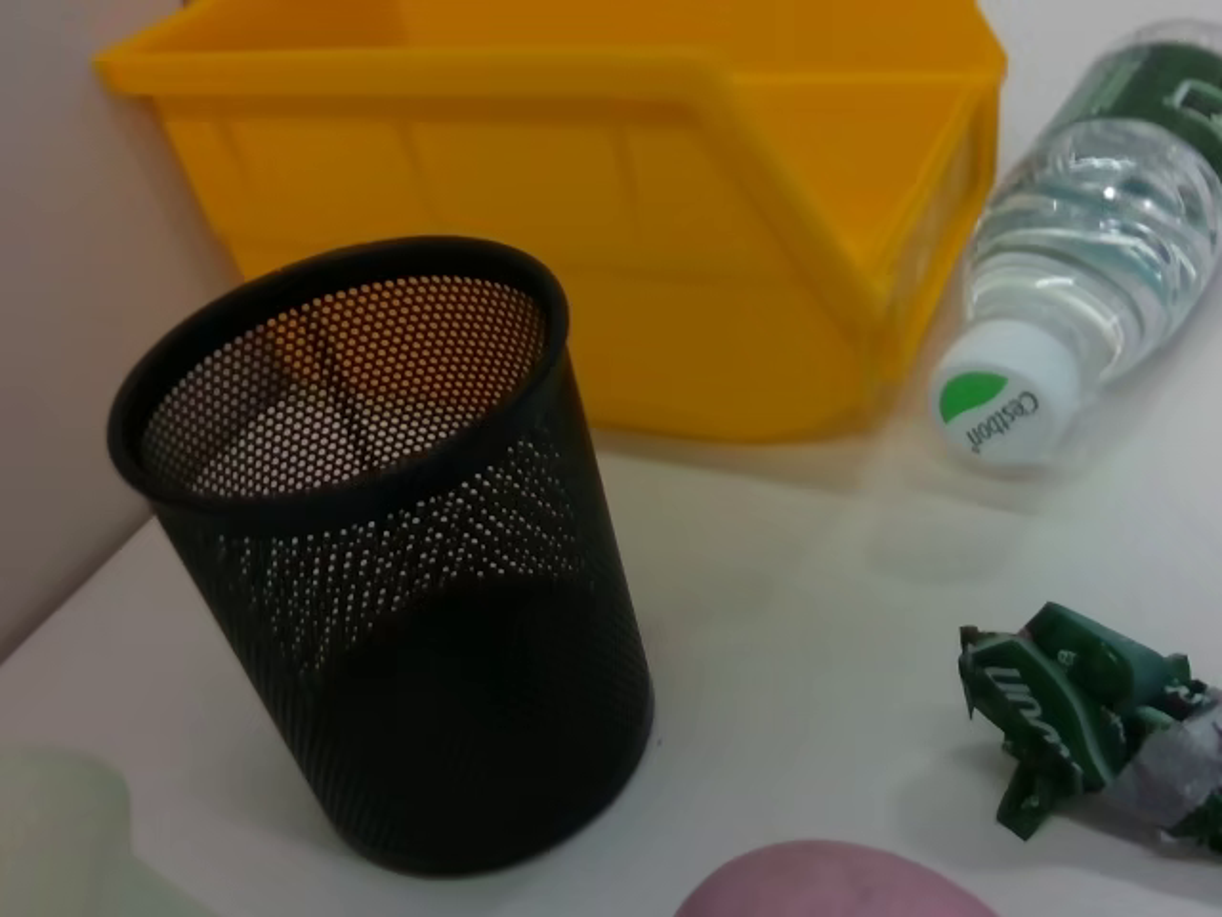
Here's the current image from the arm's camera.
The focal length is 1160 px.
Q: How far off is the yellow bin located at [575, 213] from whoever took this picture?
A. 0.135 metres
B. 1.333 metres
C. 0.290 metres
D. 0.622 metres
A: C
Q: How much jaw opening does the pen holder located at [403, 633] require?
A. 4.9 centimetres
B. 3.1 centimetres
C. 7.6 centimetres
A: C
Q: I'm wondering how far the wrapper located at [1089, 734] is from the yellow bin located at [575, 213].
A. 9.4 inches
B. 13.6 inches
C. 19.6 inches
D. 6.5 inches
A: D
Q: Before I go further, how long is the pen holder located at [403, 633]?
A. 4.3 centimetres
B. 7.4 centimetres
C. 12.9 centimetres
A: C
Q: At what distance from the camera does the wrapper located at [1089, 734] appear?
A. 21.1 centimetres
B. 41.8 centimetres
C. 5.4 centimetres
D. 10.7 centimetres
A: A
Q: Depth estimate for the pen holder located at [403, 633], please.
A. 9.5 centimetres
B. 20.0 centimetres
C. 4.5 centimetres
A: B
